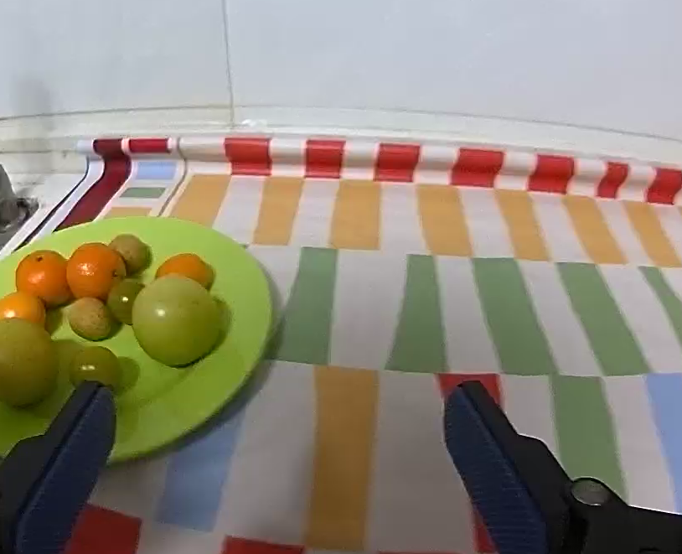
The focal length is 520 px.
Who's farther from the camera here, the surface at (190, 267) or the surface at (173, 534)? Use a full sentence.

Between the surface at (190, 267) and the surface at (173, 534), the more distant from the lens is the surface at (190, 267).

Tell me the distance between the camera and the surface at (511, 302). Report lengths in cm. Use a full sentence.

The camera is separated from the surface at (511, 302) by 34.0 centimeters.

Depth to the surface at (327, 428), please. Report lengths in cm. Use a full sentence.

Seen from the camera, the surface at (327, 428) lies at a depth of 25.9 centimeters.

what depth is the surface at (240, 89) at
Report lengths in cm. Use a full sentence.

From the lens, the surface at (240, 89) is about 44.2 centimeters away.

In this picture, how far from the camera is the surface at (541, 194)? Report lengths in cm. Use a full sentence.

The camera sees the surface at (541, 194) at a depth of 46.0 centimeters.

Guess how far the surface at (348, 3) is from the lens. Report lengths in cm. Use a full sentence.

The distance from the camera to the surface at (348, 3) is 39.0 centimeters.

